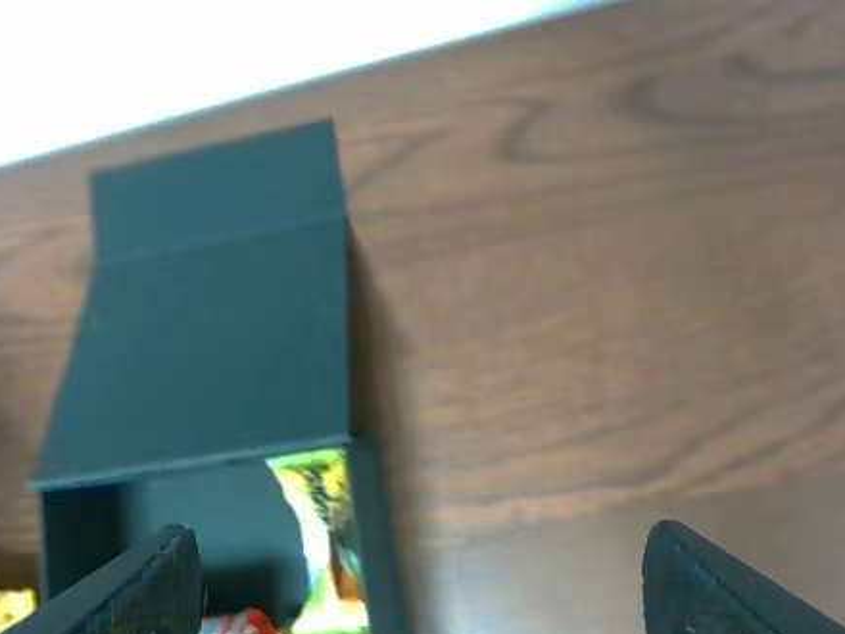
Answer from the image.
Question: Check the distance from my fingertips to the box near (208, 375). Report lengths in millimeters. A rough figure will do.
Answer: Around 326 mm.

